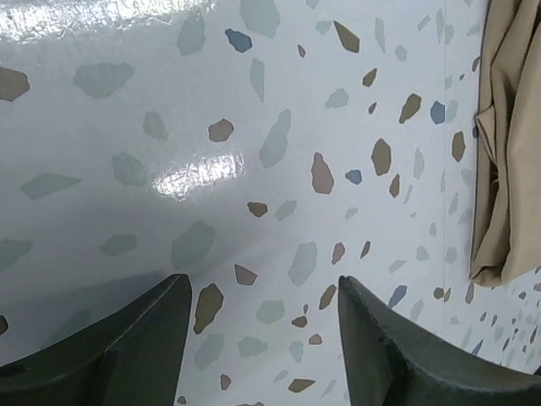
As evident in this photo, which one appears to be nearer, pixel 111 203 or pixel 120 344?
pixel 120 344

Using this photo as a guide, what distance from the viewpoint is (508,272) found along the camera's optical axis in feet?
0.907

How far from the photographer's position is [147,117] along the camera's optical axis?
0.136m

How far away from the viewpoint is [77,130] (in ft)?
0.411

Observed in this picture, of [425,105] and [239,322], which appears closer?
[239,322]

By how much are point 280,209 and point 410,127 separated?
0.089 m

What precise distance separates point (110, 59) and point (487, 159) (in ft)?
0.771

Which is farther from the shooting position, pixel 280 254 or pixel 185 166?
pixel 280 254

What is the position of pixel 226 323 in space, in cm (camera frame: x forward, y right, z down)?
(17.5, -1.8, 5.0)

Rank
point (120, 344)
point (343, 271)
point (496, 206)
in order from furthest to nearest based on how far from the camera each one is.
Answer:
point (496, 206)
point (343, 271)
point (120, 344)

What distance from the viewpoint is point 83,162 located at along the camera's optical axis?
12.8cm

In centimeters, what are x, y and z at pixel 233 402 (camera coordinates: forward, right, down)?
(18.7, -1.6, 8.9)

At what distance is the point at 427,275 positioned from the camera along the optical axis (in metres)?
0.262

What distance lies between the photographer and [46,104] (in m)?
0.119

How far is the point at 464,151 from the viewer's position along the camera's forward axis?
255 millimetres

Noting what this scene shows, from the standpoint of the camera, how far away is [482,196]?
10.94 inches

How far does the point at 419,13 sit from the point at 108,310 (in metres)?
0.188

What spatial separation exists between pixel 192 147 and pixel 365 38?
0.094 metres

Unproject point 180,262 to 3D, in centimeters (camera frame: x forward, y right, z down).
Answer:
(15.5, -3.3, 2.2)

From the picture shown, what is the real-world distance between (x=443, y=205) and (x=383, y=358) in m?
0.193

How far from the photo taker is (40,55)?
0.116 meters

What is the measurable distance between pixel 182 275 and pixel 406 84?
0.143 meters

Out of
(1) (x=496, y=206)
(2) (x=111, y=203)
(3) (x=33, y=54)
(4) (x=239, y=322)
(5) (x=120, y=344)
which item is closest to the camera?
(5) (x=120, y=344)
